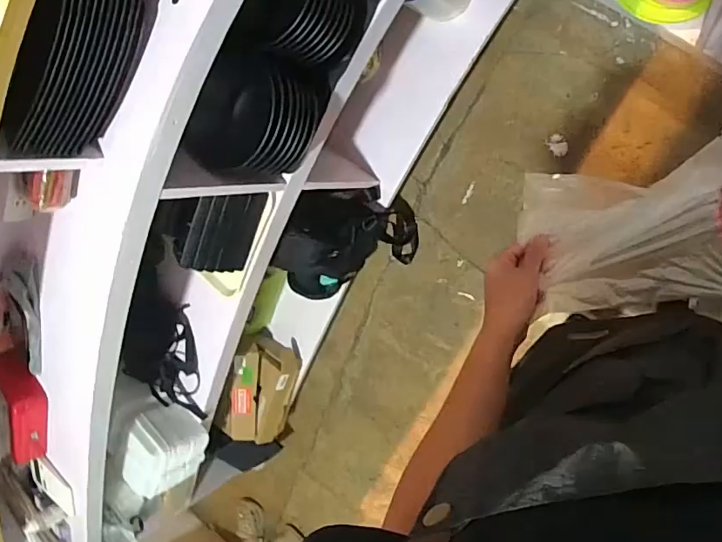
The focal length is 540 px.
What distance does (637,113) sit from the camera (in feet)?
3.572

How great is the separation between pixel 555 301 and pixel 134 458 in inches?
40.34

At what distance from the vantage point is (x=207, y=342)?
1169mm

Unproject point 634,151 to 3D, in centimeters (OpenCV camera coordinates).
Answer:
(62.8, -28.5, 111.1)

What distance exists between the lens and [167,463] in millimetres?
1132

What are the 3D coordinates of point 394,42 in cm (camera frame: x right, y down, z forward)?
(5.7, -54.8, 121.5)

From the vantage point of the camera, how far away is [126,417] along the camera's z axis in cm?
114.1

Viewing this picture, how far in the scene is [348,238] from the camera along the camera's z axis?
1232 millimetres

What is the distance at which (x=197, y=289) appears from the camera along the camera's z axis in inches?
44.48

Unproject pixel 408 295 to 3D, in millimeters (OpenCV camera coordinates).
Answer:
(128, 67, 1446)

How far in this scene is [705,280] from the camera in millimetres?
446

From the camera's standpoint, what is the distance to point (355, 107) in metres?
1.261

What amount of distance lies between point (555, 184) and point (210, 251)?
656mm

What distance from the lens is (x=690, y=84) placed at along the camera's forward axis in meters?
1.021
